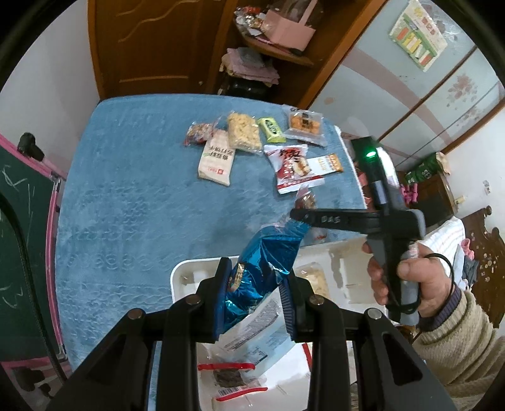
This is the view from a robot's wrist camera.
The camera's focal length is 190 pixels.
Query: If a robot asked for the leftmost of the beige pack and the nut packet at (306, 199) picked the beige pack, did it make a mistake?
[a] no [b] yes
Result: a
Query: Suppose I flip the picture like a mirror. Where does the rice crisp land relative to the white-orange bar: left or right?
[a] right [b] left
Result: a
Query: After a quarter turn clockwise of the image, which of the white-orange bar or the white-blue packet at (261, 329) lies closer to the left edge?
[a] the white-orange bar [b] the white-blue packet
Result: b
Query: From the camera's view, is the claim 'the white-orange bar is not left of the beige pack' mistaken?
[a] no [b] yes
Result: a
